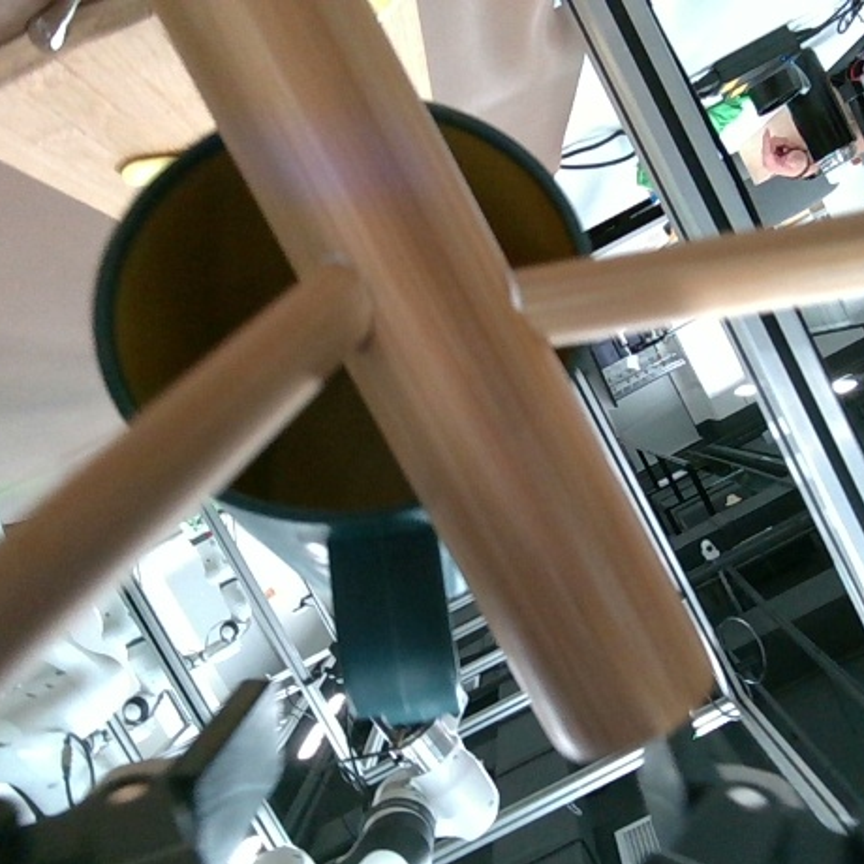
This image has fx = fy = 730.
Question: the move, not forward, that aims the claw at the cup?
a. right 1.8 inches, then down 3.9 inches
b. left 1.8 inches, then up 3.9 inches
c. left 1.8 inches, then down 3.9 inches
d. right 1.8 inches, then up 3.9 inches
Answer: b. left 1.8 inches, then up 3.9 inches

